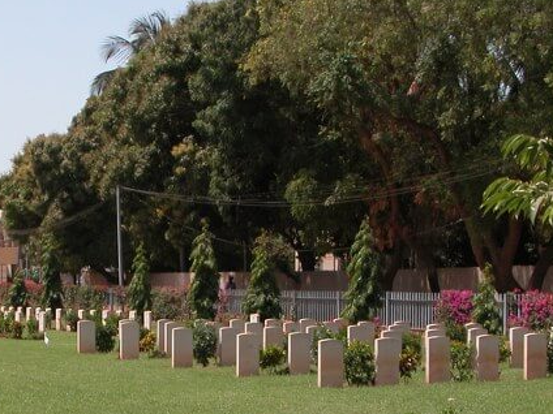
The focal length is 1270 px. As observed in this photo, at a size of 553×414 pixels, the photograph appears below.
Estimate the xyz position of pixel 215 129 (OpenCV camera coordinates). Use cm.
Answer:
(-205, -260, 4302)

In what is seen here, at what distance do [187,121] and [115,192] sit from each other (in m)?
4.55

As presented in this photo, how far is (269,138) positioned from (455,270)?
782 cm

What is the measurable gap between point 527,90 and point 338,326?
32.0 ft

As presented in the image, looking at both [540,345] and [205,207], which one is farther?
[205,207]

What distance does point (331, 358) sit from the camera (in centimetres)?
1981

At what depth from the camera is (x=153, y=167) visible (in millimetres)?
46633

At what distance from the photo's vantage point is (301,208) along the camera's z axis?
135 feet

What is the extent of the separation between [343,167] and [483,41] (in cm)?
972

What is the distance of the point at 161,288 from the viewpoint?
1813 inches

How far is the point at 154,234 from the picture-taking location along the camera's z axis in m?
49.3

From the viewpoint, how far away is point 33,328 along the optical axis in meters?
36.9

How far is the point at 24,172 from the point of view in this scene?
197 ft

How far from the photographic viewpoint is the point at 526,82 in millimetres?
34661

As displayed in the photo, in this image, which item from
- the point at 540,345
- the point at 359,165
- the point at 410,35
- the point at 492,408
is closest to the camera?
the point at 492,408

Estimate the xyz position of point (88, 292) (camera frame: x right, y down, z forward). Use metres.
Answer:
(-7.59, 3.43, 50.82)

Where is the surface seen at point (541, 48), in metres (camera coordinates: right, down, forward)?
(6.54, -3.91, 32.93)

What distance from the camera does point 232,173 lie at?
4350cm

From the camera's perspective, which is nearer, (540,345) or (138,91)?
(540,345)

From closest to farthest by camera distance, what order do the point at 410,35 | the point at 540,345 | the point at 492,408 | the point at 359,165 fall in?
1. the point at 492,408
2. the point at 540,345
3. the point at 410,35
4. the point at 359,165

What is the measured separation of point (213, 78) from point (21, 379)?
23.2 meters

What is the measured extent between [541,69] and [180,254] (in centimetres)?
2022

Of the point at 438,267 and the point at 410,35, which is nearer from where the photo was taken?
the point at 410,35
